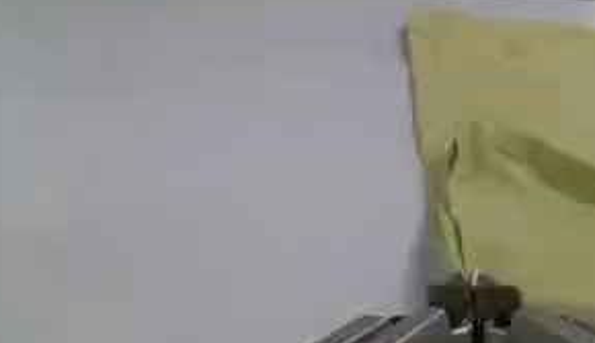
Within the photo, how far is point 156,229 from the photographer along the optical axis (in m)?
0.273

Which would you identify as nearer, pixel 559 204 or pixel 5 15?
pixel 559 204

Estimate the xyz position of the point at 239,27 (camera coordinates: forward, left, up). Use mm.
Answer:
(443, 35, 92)

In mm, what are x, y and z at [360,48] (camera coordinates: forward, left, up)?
(415, -39, 76)

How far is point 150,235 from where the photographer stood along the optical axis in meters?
0.271

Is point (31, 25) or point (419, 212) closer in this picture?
point (419, 212)

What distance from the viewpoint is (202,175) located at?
0.993ft

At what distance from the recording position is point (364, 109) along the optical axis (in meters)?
0.349

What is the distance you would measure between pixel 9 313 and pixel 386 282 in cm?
12.2

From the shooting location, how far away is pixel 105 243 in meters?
0.267

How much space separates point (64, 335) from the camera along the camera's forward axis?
231 mm

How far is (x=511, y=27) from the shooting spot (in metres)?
0.440

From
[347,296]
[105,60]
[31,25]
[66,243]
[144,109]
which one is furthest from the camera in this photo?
[31,25]

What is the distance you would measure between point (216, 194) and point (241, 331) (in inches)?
3.04

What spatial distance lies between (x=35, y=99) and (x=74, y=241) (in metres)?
0.121

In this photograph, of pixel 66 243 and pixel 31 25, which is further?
pixel 31 25

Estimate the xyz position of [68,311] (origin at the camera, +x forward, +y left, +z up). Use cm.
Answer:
(23.9, 7.2, -4.4)

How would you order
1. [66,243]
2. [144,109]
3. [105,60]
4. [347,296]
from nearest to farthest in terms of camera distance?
[347,296] → [66,243] → [144,109] → [105,60]

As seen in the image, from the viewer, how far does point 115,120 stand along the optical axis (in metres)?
0.346

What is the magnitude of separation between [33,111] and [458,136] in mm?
204

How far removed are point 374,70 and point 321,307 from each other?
0.615 feet

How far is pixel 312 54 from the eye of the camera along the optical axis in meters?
0.407

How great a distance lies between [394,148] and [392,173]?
0.022 meters
